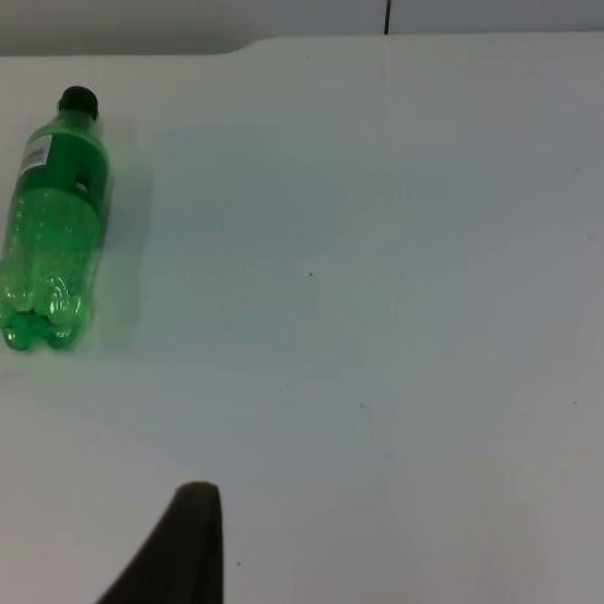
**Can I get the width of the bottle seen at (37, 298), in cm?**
6.0 centimetres

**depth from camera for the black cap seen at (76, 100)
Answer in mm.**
599 millimetres

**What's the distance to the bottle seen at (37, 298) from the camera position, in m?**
0.466 metres

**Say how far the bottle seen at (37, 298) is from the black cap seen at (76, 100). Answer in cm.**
20.7 centimetres

